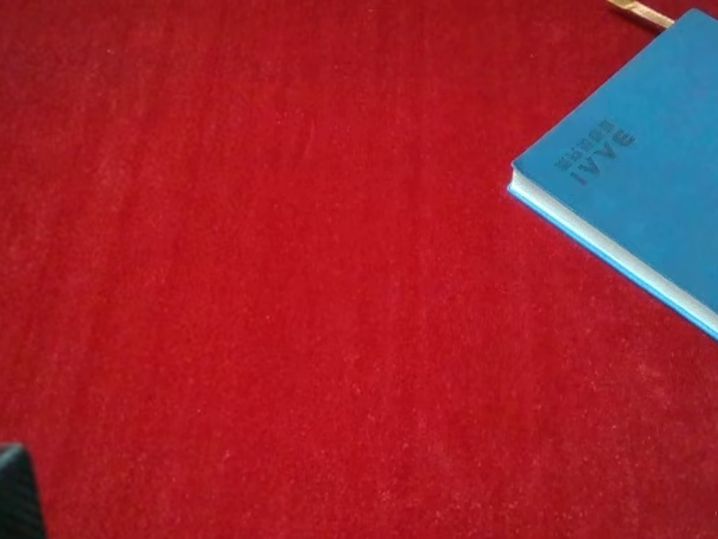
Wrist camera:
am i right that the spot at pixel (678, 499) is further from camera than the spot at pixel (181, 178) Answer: No.
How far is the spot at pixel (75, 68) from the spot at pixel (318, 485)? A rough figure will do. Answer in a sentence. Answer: The spot at pixel (318, 485) lies at a distance from the spot at pixel (75, 68) of about 11 inches.
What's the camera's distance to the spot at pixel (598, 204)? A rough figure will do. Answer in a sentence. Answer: The scene depth at the spot at pixel (598, 204) is 15 inches.
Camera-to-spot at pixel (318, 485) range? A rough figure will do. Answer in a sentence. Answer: The picture puts the spot at pixel (318, 485) at a depth of 14 inches.
